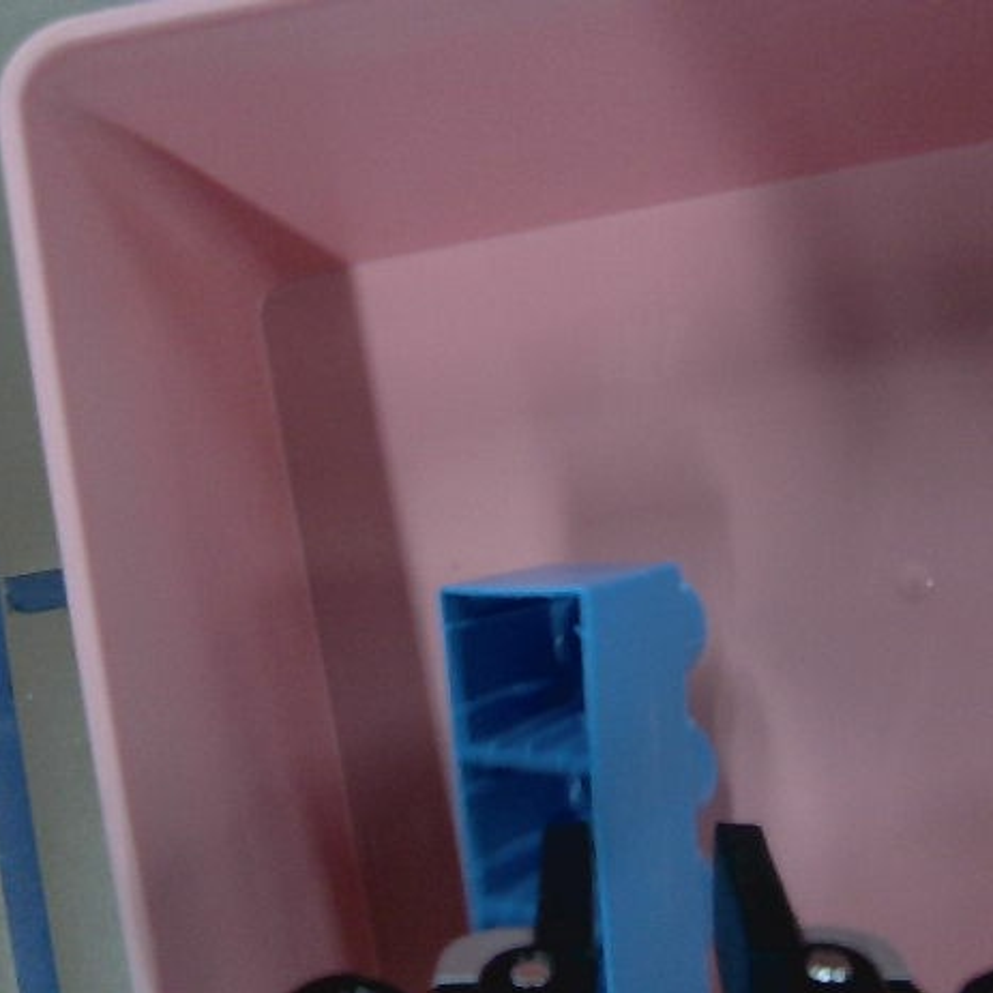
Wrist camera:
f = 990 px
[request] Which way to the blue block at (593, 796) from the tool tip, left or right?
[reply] That's left.
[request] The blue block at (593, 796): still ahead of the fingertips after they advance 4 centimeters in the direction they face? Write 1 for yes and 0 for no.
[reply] 0
